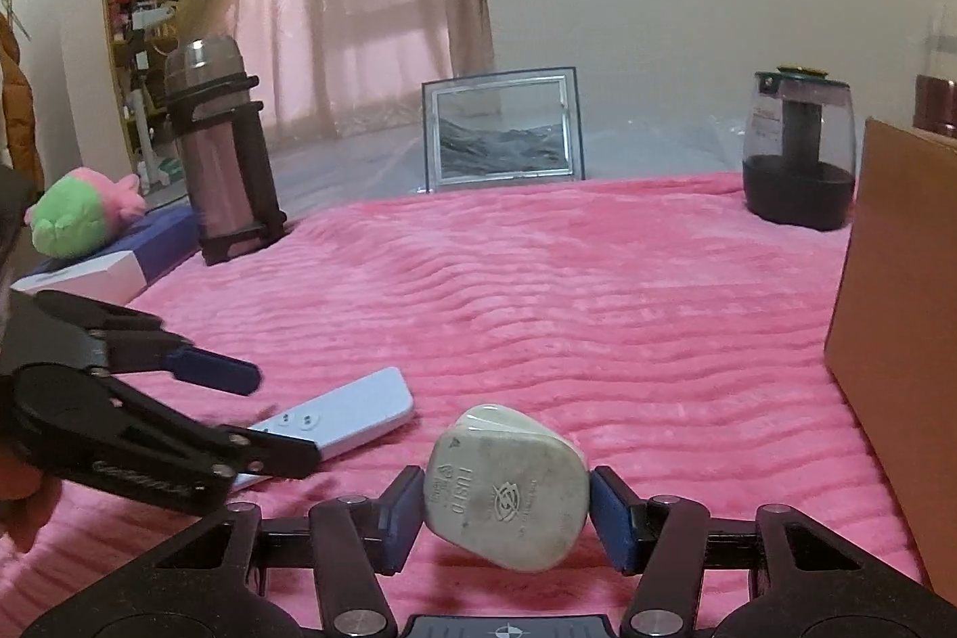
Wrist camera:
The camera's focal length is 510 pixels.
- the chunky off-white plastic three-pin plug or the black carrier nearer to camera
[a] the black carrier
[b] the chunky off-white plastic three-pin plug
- b
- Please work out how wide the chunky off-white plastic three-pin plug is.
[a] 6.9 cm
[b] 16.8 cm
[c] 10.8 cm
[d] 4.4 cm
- d
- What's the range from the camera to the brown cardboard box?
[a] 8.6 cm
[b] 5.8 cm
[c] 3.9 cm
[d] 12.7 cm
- d
